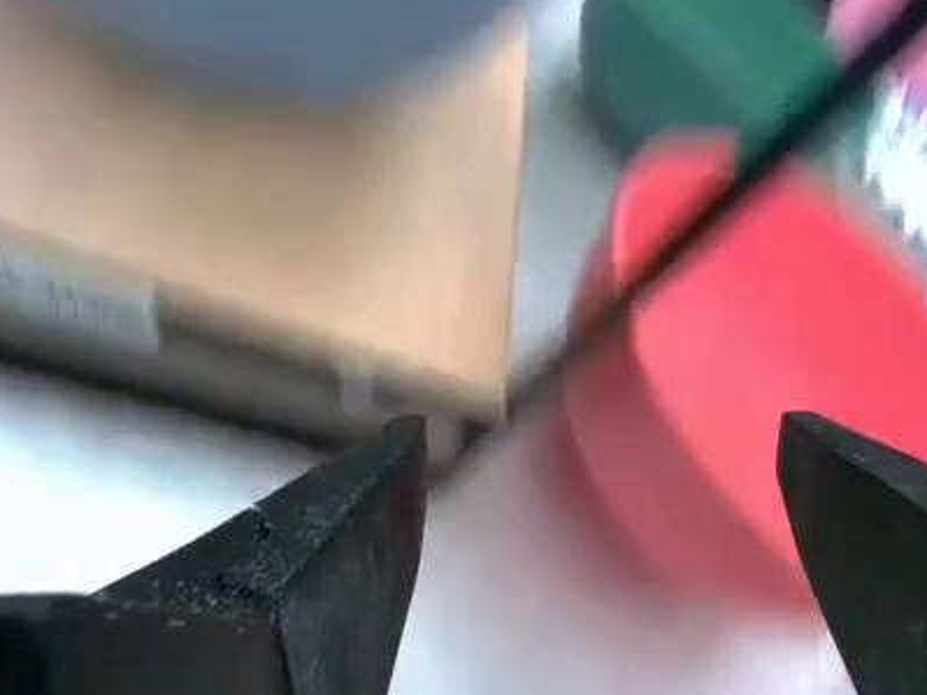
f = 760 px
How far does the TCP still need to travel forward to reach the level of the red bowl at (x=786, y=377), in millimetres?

153

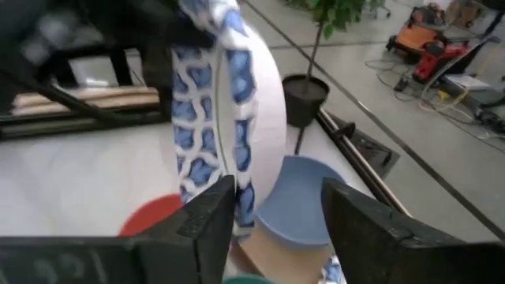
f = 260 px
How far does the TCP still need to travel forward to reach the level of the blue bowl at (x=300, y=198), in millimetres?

257

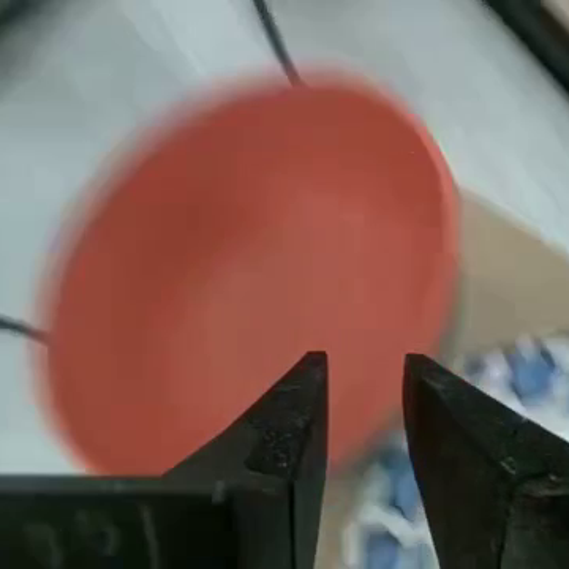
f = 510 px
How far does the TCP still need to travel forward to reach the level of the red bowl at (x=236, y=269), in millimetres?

148

